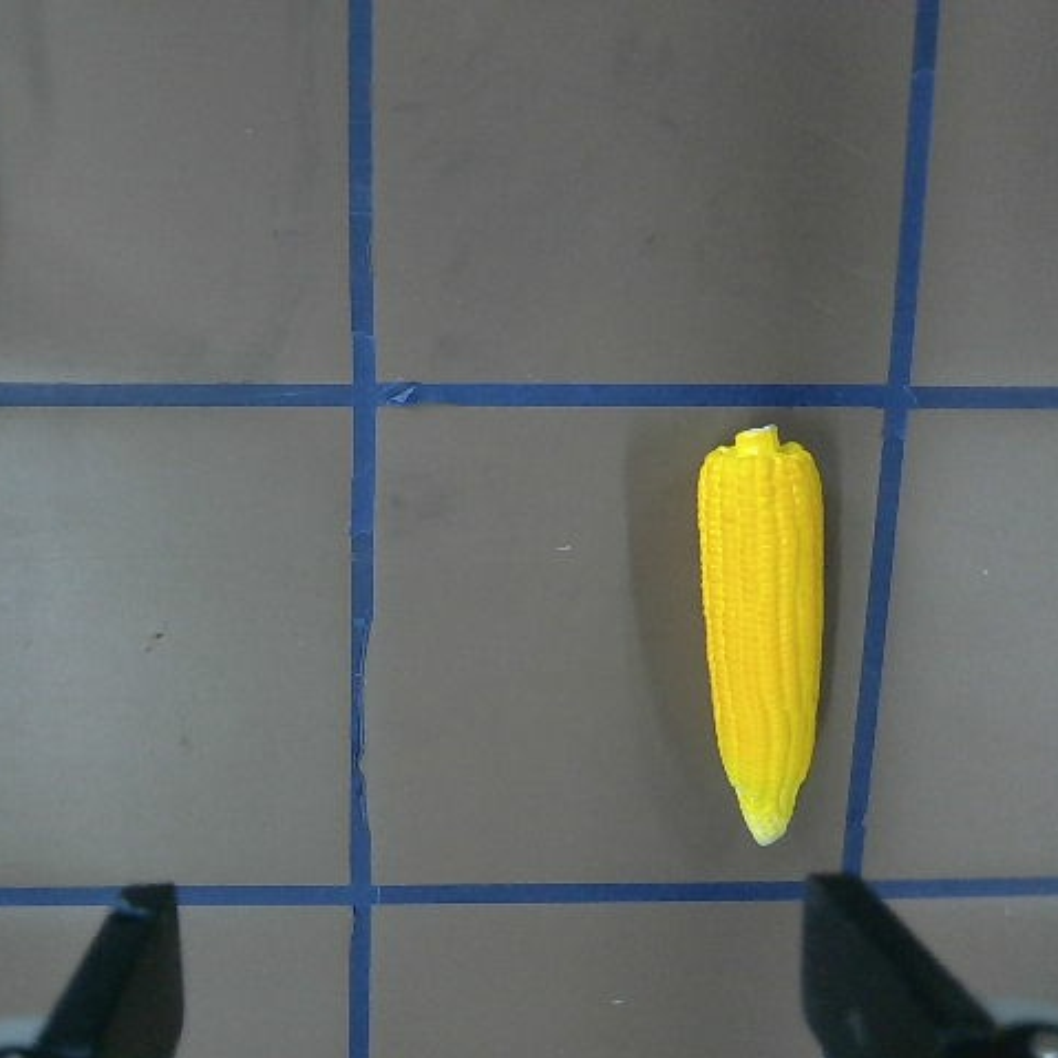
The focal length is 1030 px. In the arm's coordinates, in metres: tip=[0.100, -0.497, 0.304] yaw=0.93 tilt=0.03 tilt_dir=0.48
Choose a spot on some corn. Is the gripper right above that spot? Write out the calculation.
Corn: pixel (760, 484)
Going straight down, the gripper lands at: (421, 583)
Offset right in the picture: about 0.137 m
Offset up in the picture: about 0.044 m
Picture right, in the arm's axes = (cos(yaw), sin(yaw)) = (cos(0.93), sin(0.93)) = (0.598, 0.802)
Picture up, in the arm's axes = (-sin(yaw), cos(yaw)) = (-0.802, 0.598)
Move = offset right * picture right + offset up * picture up = 0.137 * (0.598, 0.802) + 0.044 * (-0.802, 0.598) = (0.047, 0.136) m
Target = tip + move = (0.100, -0.497) + (0.047, 0.136) = (0.147, -0.361) m
Distance to move = sqrt(0.047^2 + 0.136^2) = 0.144 m
Lined up (within 0.02 m)? 0.144 >= 0.02, so no
